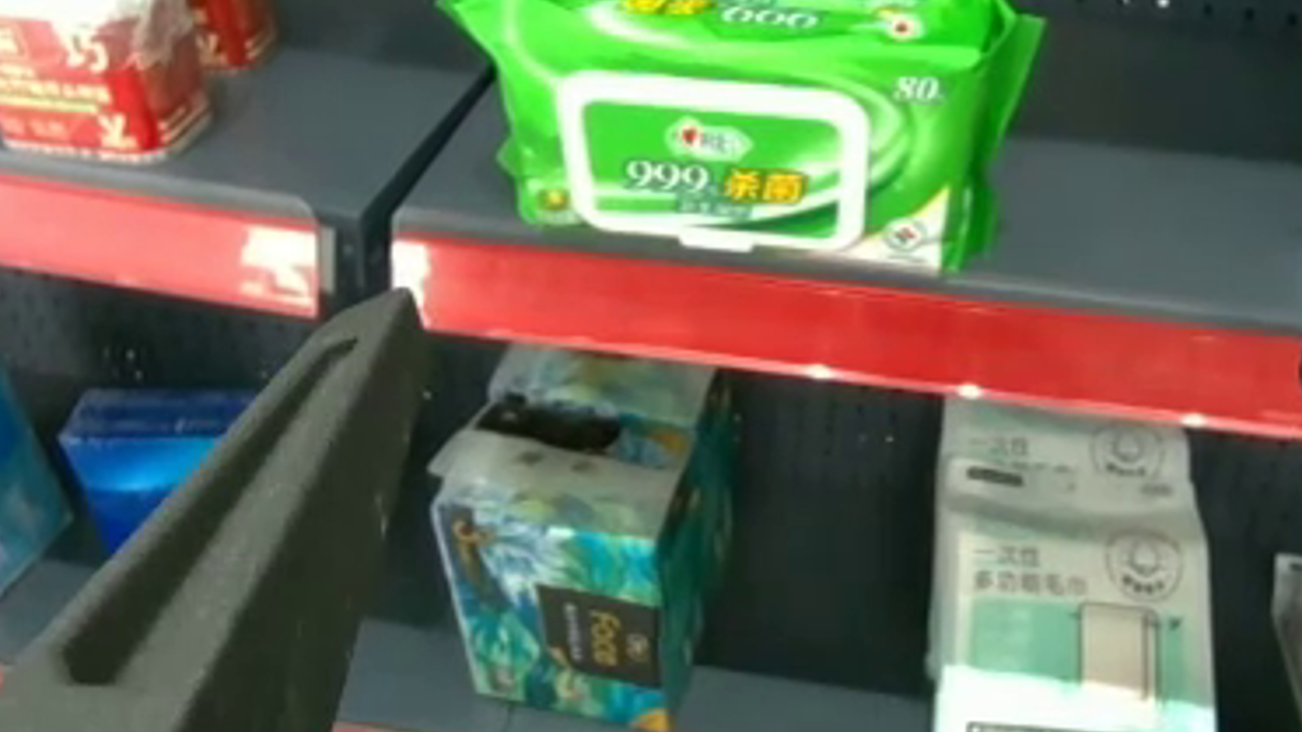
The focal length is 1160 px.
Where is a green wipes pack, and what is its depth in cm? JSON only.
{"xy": [754, 110], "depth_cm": 40.9}
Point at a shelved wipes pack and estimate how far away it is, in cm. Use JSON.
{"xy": [1072, 667], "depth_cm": 71.0}
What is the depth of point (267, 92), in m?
0.54
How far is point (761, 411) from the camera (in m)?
0.89
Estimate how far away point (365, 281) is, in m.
0.48
